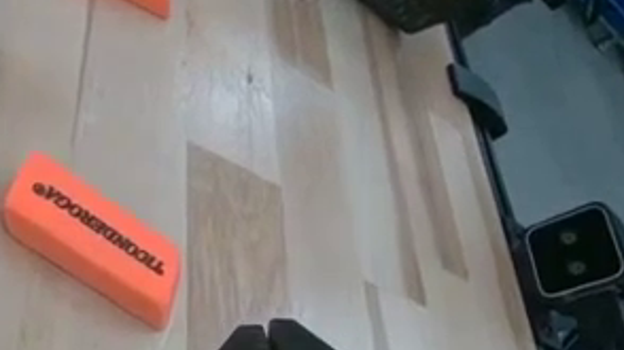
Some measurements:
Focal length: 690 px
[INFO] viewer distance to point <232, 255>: 23 cm
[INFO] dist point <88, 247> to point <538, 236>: 29 cm
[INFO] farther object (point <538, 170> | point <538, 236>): point <538, 170>
